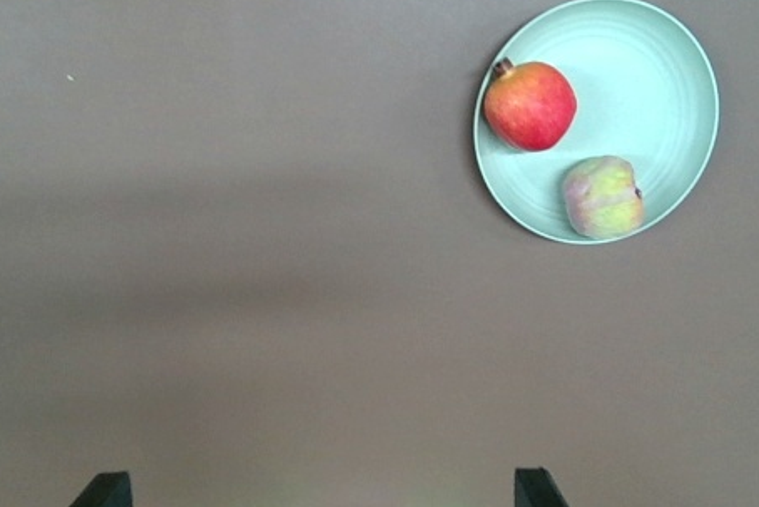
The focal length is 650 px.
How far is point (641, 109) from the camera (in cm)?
61.0
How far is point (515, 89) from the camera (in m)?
0.542
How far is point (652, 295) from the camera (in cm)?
66.3
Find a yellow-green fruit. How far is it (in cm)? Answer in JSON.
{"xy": [606, 208], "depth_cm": 56.9}
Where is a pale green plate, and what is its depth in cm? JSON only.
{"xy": [639, 74], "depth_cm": 60.1}
